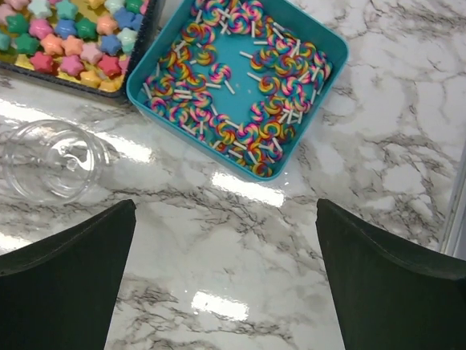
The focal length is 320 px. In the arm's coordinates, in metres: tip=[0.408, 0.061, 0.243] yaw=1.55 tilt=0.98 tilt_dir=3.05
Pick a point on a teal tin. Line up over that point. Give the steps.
Teal tin: pixel (307, 29)
Going straight down, the gripper lands at: (211, 202)
Offset right in the image ≈ 0.110 m
Offset up in the image ≈ 0.198 m
Image right, in the arm's axes = (cos(yaw), sin(yaw)) = (cos(1.55), sin(1.55)) = (0.021, 1.000)
Image up, in the arm's axes = (-sin(yaw), cos(yaw)) = (-1.000, 0.021)
Move = offset right × image right + offset up × image up = 0.110 × (0.021, 1.000) + 0.198 × (-1.000, 0.021) = (-0.196, 0.114) m
New position = tip + move = (0.408, 0.061) + (-0.196, 0.114) = (0.212, 0.175) m
Length of the move = √((-0.196)² + 0.114²) = 0.227 m
Lined up already (within 0.02 m)? 0.227 ≥ 0.02, so no
